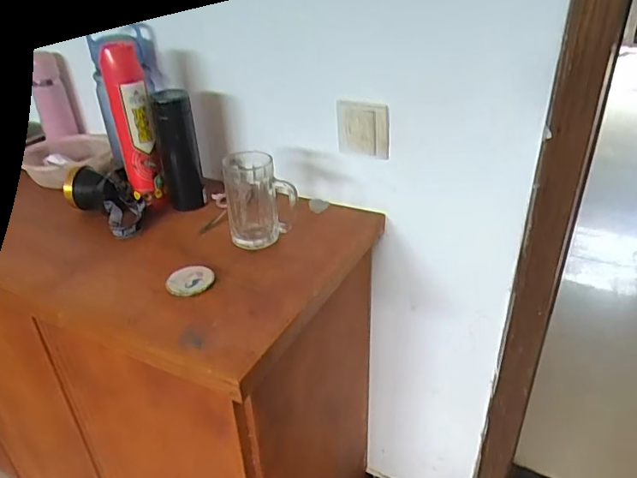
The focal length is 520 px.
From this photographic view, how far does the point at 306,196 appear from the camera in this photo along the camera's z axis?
38.85 inches

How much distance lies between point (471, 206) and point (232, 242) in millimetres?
630

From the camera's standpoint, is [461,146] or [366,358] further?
[366,358]

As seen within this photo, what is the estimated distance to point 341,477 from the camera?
114.9 centimetres

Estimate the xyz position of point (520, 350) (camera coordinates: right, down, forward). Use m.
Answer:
(0.381, 0.211, 0.973)

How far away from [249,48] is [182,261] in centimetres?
35.9

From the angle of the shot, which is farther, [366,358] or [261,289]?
[366,358]

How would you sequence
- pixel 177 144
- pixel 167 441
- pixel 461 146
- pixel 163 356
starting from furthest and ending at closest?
pixel 461 146
pixel 177 144
pixel 167 441
pixel 163 356

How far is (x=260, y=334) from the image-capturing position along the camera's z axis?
64.7 centimetres

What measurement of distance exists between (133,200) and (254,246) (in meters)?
0.285

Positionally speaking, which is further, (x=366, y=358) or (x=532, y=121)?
(x=366, y=358)

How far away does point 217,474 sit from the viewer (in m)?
0.770

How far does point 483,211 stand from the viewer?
1.240 metres

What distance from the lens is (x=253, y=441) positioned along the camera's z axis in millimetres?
709

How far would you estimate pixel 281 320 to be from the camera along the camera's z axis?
689 millimetres

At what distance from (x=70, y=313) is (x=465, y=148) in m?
0.758

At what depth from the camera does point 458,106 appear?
83.9 cm

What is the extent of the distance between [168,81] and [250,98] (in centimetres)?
18.1

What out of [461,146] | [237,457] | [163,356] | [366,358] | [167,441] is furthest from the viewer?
[366,358]

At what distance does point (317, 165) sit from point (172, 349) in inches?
17.46

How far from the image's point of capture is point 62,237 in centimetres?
86.8

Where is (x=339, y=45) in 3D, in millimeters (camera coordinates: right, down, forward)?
(27, -244, 652)

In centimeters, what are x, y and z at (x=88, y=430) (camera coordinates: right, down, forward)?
(-42.5, 35.3, 95.2)
